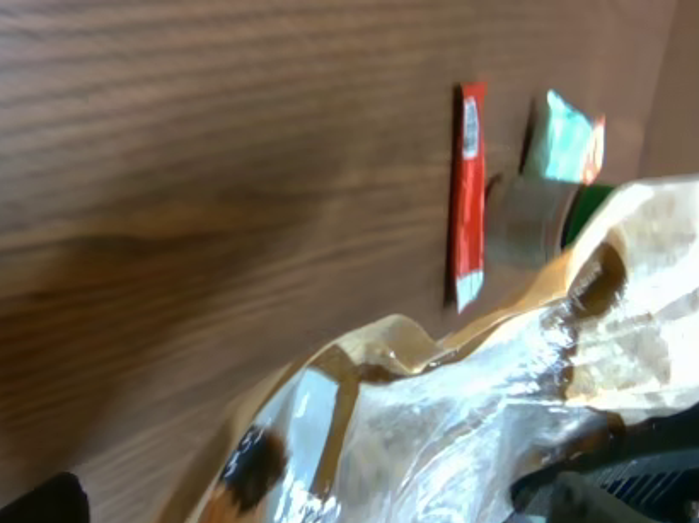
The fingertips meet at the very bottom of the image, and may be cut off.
Align with the green packet seen at (565,145): left or right?
Right

Of the red packet seen at (467,195) and the bag seen at (444,425), which is nearer to your fingertips?
The bag

